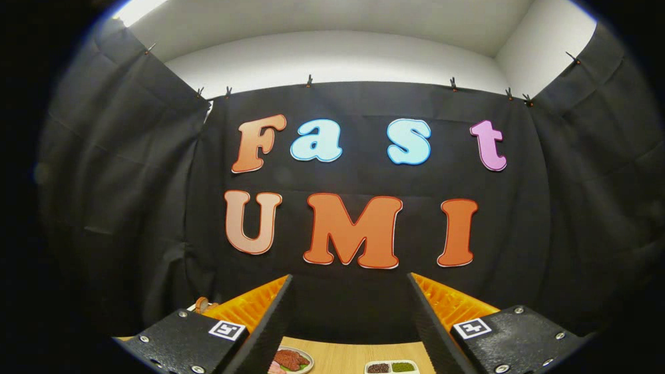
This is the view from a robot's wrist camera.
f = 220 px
Could you check which is nearer to the camera, point [333, 282] or point [257, 218]?
Point [333, 282] is nearer the lens.
Find the distance between point [444, 180] and the camera.
The depth is 75.8 centimetres.
Give me the range from the camera to point [259, 237].
81.6 centimetres from the camera.
whether point [356, 145] is farther from the viewer than point [446, 247]
Yes.
How far would I have to move to get from point [356, 145] to point [259, 237] in a straight line?
Close to 57.0 centimetres.
How far off is point [514, 139] from whoever took this picture?
It's about 74.4 centimetres away.
